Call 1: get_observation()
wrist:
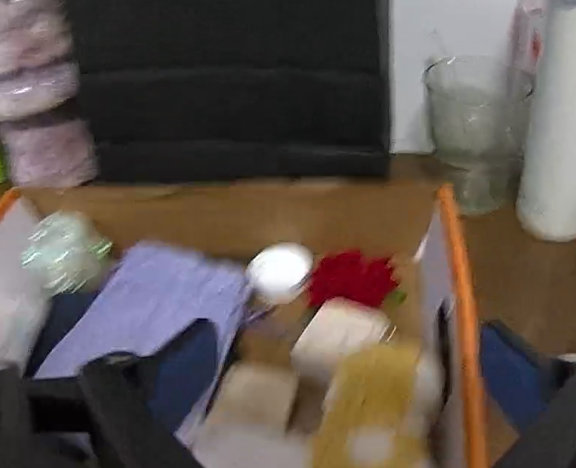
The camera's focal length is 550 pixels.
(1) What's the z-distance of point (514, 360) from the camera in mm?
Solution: 109
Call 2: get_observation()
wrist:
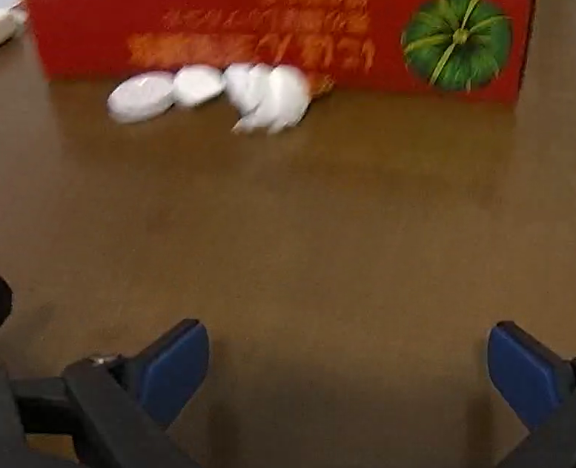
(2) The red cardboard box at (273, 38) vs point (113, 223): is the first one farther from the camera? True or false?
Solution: True
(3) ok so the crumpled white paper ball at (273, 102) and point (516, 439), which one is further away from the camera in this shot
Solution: crumpled white paper ball at (273, 102)
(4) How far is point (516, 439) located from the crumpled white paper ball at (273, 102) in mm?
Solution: 194
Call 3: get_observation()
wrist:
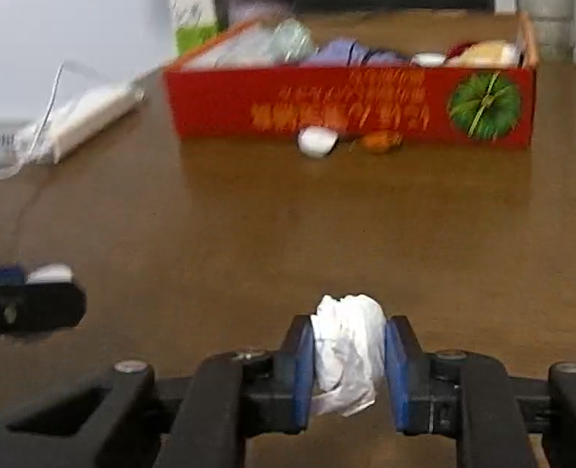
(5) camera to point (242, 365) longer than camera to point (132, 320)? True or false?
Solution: False
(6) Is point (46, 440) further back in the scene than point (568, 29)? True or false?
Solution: False
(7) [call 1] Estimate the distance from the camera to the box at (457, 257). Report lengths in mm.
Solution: 291
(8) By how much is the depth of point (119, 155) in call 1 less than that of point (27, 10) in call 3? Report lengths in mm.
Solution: 599
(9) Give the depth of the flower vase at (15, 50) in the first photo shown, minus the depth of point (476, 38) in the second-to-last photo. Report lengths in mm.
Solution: 145
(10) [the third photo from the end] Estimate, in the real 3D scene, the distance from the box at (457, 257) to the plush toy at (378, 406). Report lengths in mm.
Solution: 98
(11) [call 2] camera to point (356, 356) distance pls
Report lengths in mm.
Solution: 177
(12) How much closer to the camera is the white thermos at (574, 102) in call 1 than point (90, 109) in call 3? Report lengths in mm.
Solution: 237
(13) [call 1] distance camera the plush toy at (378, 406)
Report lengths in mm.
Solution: 238
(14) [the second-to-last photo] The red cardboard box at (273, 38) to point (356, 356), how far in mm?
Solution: 192
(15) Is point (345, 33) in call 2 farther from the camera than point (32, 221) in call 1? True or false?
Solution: False
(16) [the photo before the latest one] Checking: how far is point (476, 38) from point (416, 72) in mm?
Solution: 39
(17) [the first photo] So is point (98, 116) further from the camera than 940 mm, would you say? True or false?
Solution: False
